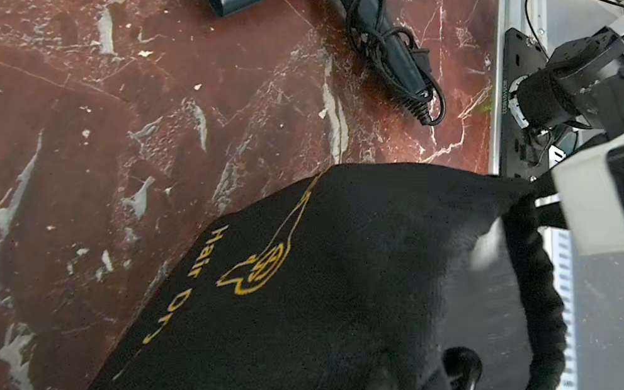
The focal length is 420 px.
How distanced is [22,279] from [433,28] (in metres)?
0.396

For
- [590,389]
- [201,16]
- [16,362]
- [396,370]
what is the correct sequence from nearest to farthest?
[396,370] < [16,362] < [201,16] < [590,389]

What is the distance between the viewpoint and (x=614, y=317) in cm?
46.5

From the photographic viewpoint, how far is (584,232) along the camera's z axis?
0.432 ft

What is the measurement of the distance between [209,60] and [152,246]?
0.134m

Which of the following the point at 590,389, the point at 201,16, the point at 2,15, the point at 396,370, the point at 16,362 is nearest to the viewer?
the point at 396,370

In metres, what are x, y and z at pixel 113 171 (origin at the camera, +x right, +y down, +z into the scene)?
(-0.125, -0.018, 0.314)

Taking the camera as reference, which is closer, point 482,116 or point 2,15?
point 2,15

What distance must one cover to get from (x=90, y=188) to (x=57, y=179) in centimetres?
1.8

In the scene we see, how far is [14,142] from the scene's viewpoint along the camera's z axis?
11.72 inches

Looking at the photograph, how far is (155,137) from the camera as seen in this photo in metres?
0.325

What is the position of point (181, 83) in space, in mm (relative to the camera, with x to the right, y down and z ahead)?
(-94, -80, 337)

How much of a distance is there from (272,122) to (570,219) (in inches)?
10.28

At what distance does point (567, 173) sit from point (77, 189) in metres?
0.287

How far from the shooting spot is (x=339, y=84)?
0.387m

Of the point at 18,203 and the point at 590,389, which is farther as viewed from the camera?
the point at 590,389

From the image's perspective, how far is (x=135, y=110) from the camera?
32.3cm

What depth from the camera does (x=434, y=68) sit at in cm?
43.4

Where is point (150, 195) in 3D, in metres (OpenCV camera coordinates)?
(-0.103, -0.003, 0.319)

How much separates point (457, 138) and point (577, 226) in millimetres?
310

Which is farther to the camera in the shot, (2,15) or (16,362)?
(2,15)

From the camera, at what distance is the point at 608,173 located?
0.120 meters

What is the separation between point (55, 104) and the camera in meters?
0.308
